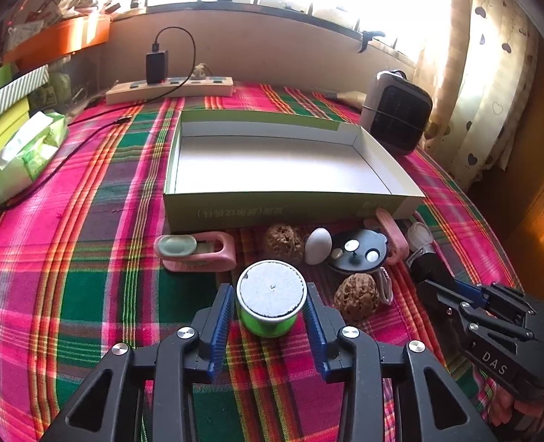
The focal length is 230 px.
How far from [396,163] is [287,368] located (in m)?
0.238

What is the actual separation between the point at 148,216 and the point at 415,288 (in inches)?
8.92

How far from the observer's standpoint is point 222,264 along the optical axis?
0.420 ft

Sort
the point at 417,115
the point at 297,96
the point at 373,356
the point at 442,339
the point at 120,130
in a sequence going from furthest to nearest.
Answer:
the point at 297,96
the point at 417,115
the point at 120,130
the point at 442,339
the point at 373,356

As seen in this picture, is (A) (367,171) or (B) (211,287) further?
(A) (367,171)

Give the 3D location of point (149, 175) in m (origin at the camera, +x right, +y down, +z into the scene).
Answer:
(-0.115, -0.044, 0.189)

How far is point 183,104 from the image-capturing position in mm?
322

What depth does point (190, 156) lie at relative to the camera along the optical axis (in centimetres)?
21.4

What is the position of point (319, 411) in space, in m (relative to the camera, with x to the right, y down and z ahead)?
(0.027, 0.103, 0.089)

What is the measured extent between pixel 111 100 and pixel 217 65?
0.904 feet

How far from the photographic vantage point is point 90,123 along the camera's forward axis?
249 mm

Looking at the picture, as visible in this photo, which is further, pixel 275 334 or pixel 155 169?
pixel 155 169

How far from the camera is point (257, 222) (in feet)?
0.539

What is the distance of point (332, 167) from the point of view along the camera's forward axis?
250 millimetres

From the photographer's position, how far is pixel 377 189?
0.242 metres

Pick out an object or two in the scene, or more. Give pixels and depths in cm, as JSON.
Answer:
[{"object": "pink clip", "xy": [197, 252], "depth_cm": 12.3}, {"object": "small green pot", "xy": [268, 301], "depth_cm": 9.9}, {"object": "big box", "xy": [289, 206], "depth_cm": 15.9}]

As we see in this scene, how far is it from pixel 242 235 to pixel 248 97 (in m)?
0.342

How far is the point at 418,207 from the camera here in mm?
245
